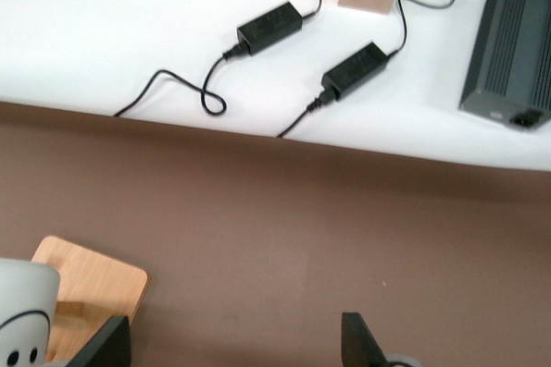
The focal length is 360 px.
Should the jaws be shifted right to match up with the mug at (9, 294)? Answer yes or no. -> No
Along the approach direction, how far must the gripper still advance to reach the mug at (9, 294)? Round it. Say it as you would aloud. -> Five centimetres
